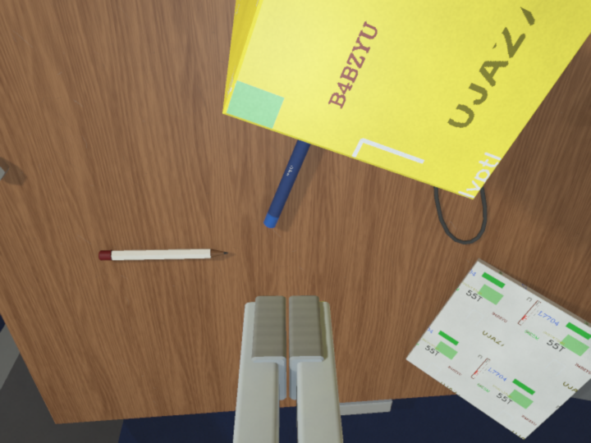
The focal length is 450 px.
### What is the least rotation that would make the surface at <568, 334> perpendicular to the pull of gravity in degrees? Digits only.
35

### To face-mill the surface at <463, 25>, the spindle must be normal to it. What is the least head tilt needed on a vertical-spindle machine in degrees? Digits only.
0

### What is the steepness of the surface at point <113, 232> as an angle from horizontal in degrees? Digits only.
0

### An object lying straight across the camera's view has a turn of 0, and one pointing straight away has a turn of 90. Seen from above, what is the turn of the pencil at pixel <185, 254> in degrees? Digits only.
3

